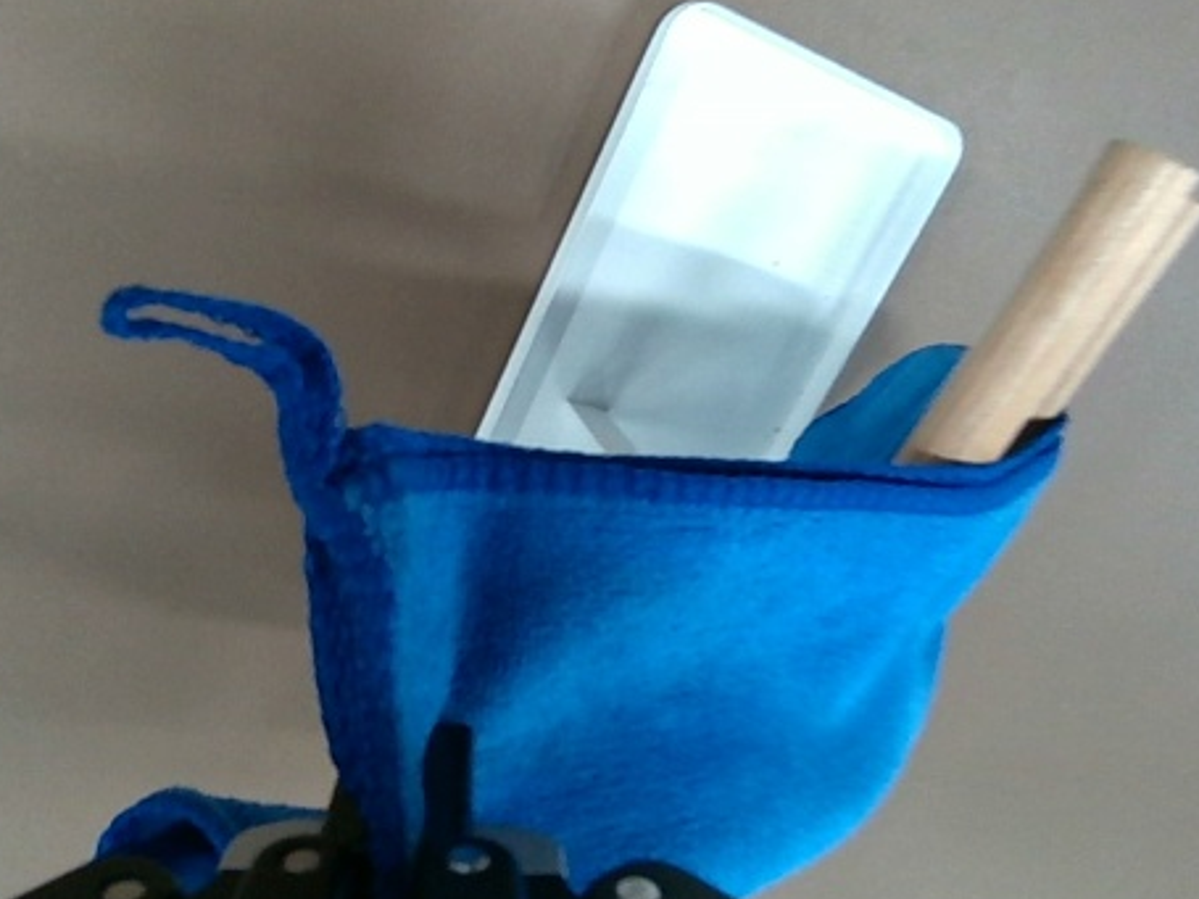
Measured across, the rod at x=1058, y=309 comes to 0.020m.
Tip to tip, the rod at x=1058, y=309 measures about 0.062m.
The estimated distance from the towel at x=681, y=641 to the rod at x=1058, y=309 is 0.092m.
